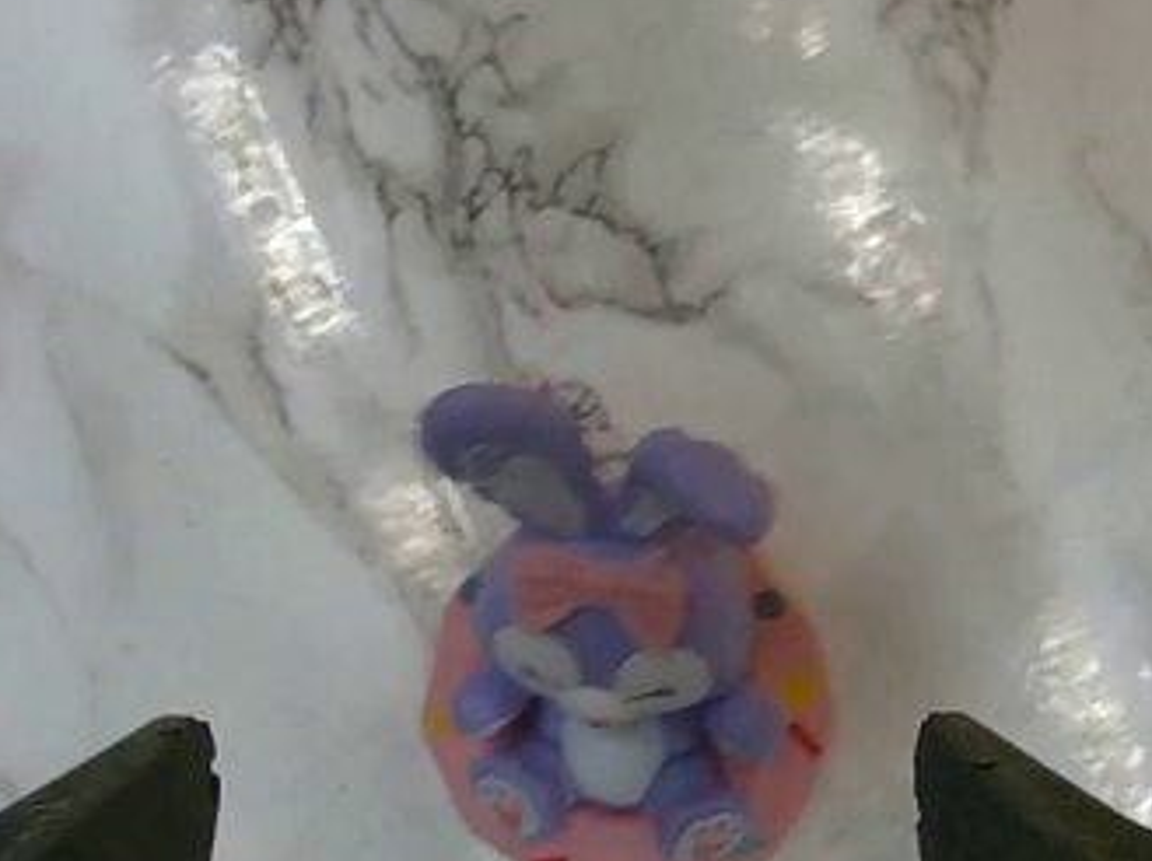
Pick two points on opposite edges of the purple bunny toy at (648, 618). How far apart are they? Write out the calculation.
Actual size: about 3.6 cm
Edge pixels: (476, 627), (752, 614)
Apparent size = sqrt((752 - 476)^2 + (627 - 614)^2) = 276 px
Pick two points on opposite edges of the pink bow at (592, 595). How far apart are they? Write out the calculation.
Actual size: about 2.0 cm
Edge pixels: (517, 586), (684, 607)
Apparent size = sqrt((684 - 517)^2 + (607 - 586)^2) = 168 px
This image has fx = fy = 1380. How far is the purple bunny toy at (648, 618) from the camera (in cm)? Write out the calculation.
Depth = focal length * actual size / apparent size = 1380 * 3.6 / 276 = 18.0 cm
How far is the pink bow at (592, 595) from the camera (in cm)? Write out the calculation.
Depth = focal length * actual size / apparent size = 1380 * 2.0 / 168 = 16.4 cm
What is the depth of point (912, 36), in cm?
20.6
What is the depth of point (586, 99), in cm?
21.5
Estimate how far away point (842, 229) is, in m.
0.211
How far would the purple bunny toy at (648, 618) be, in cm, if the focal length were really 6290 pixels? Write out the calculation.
Depth = focal length * actual size / apparent size = 6290 * 3.6 / 276 = 82.0 cm
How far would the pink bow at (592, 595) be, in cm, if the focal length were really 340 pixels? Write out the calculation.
Depth = focal length * actual size / apparent size = 340 * 2.0 / 168 = 4.0 cm
